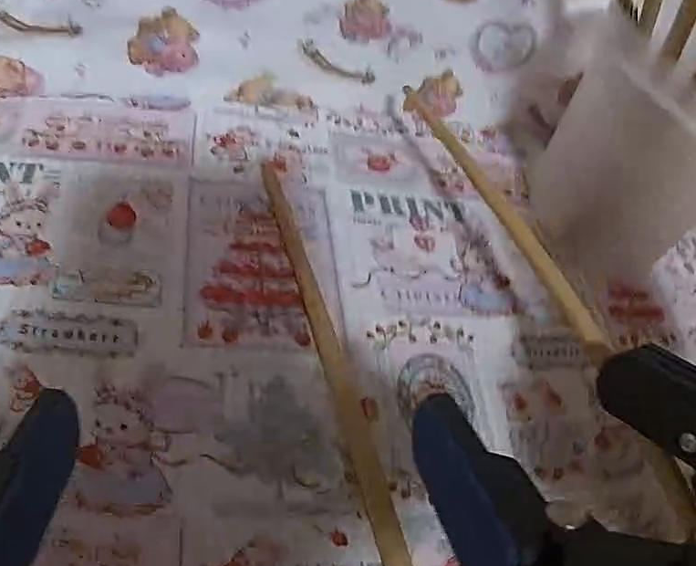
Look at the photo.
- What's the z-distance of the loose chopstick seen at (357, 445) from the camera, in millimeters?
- 164 mm
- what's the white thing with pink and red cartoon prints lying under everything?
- a printed cloth
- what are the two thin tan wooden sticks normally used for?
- picking up food
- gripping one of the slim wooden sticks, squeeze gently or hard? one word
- gently
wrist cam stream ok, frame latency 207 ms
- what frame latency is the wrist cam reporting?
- 207 ms
